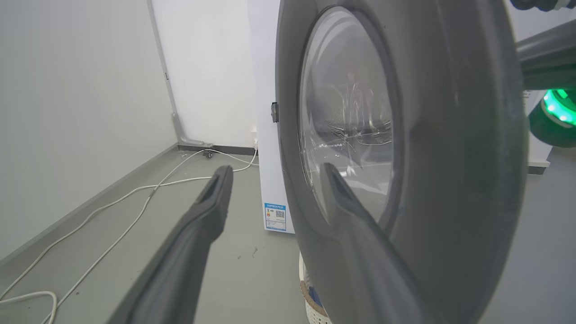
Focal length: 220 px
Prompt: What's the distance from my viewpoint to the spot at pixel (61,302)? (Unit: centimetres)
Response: 58.0

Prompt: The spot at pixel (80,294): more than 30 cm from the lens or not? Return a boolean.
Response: true

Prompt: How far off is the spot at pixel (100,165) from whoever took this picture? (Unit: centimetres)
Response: 88.0

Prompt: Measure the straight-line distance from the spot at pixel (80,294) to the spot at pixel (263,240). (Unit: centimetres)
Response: 55.0

